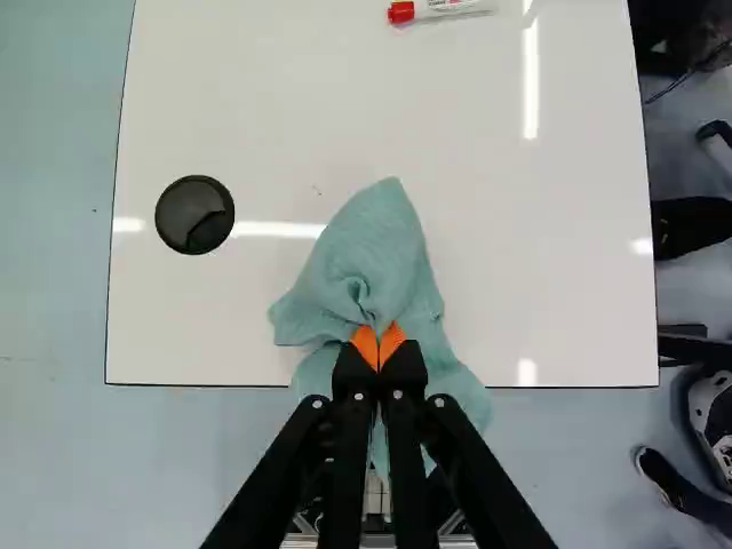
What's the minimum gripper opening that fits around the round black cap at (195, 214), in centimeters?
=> 9.0cm.
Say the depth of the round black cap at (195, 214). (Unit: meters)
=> 0.305m.
